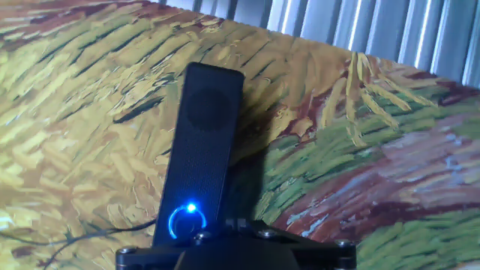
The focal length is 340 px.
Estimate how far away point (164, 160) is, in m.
0.378
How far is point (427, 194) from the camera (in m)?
0.377
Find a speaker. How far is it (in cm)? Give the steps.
Location: (211, 101)
Endpoints: (171, 153), (228, 164)
Apparent span = √((228 − 171)² + (164 − 153)²) = 58 px
Actual span ≈ 5.4 cm
Depth = focal length × actual span ÷ apparent span = 340 × 5.4 ÷ 58 = 31.7 cm
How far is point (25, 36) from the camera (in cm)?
38.2
